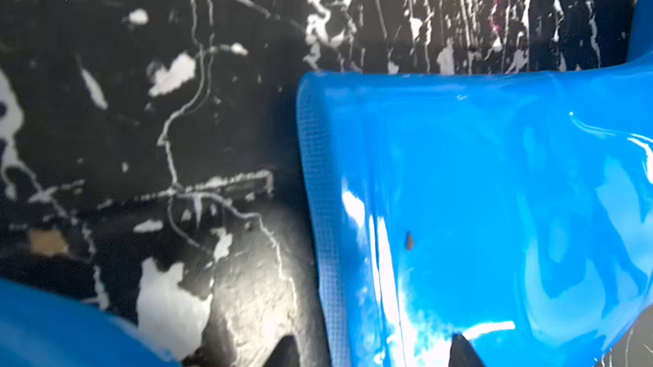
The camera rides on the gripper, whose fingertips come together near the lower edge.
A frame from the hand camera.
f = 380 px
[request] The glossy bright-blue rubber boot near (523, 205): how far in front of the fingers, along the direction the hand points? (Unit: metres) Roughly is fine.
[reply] 0.06
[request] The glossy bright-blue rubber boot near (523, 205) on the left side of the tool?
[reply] no
